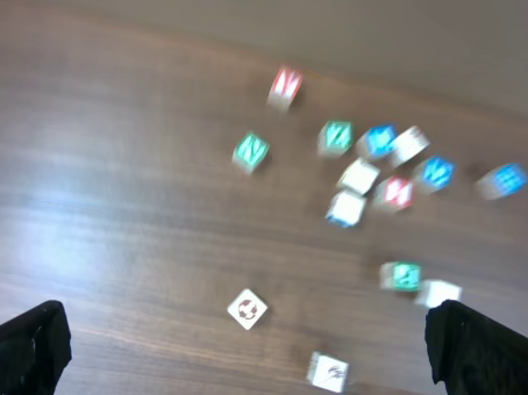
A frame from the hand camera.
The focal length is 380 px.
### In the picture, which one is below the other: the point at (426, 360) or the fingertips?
the point at (426, 360)

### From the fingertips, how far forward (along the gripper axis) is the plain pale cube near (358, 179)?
0.335 m

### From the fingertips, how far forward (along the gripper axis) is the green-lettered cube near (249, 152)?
0.347 m

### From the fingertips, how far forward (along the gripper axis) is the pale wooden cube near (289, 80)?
0.410 m

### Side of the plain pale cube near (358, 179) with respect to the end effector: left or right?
right

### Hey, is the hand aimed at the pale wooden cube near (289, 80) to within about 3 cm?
nope

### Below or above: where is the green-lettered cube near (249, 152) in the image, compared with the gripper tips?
above

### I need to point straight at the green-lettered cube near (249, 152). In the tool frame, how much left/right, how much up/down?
left 0.006 m and down 0.088 m

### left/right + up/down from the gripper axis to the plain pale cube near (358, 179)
right 0.123 m and down 0.117 m

